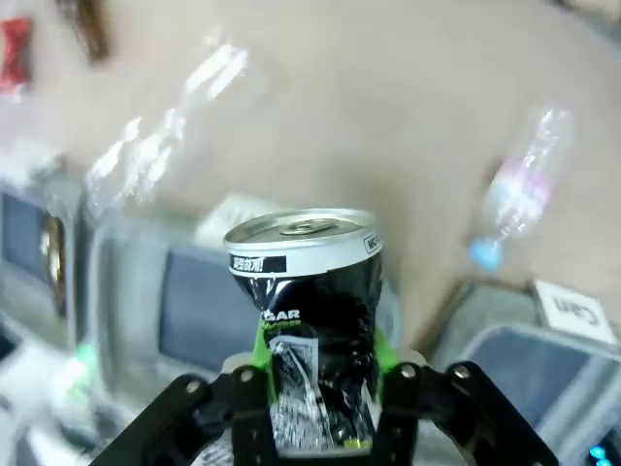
**Which is more close to camera, point 469,287 or the black can located at 310,302?**
The black can located at 310,302.

**Point 310,277 is how far from the camera (cm)?**
11.4 cm.

**Straight-line distance, point 346,281 to the black can located at 310,302 (cm)?**
1.4 cm.

**Depth reading at point 346,281 (cm)?**
11.7 cm.

**What is the depth value of point 74,239 (cm)?**
30.4 cm.

**Find the depth of point 543,260. In cm, please.**
31.9 cm.

